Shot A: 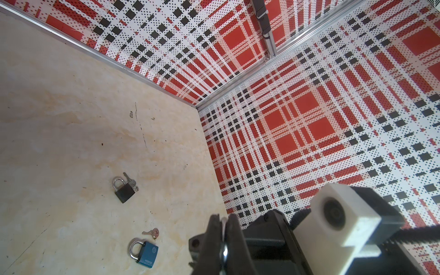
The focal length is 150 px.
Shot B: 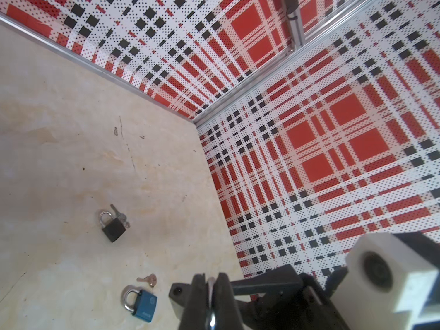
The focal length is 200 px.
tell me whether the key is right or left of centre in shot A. Left
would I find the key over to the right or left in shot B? Left
